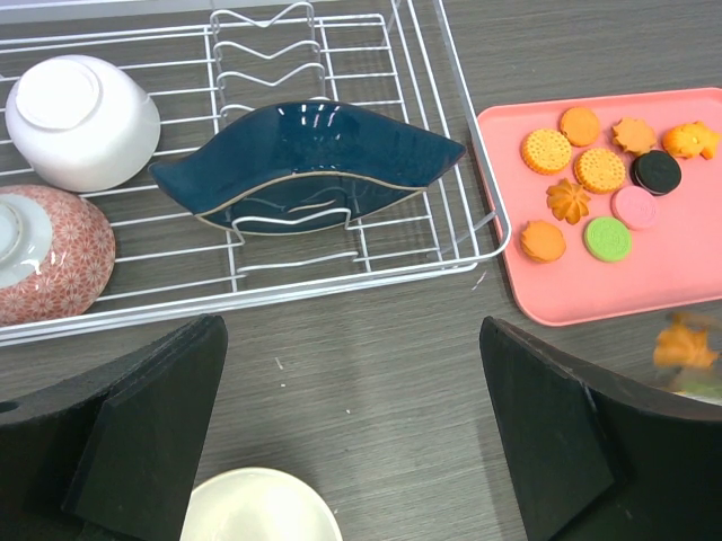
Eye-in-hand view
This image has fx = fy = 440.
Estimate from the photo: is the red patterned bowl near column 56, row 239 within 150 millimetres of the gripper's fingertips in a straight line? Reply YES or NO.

NO.

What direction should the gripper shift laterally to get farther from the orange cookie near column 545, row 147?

Left.

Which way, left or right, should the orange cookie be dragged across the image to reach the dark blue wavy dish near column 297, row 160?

Left.

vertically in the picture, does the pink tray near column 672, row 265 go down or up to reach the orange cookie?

Up.

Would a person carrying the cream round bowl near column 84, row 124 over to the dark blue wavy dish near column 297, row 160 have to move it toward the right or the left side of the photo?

Right.

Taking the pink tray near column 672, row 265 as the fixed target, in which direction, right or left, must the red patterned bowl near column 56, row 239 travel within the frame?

Right.

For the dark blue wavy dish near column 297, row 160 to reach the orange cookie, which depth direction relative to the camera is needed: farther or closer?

Farther.

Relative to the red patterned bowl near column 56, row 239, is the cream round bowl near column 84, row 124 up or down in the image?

Up.

